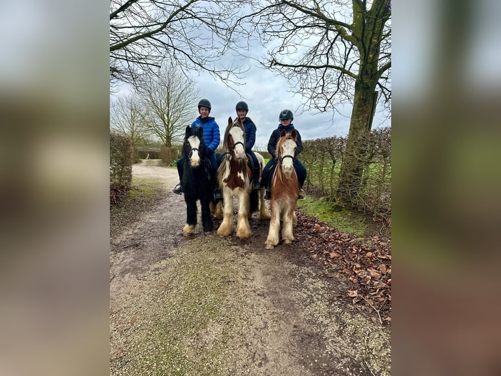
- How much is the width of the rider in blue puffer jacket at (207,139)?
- Around 1.7 feet, I'd say.
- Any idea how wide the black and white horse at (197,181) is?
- Looks like 1.5 feet.
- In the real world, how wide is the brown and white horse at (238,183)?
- About 2.1 feet, judging by the image.
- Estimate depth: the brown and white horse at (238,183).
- Its depth is about 12.1 feet.
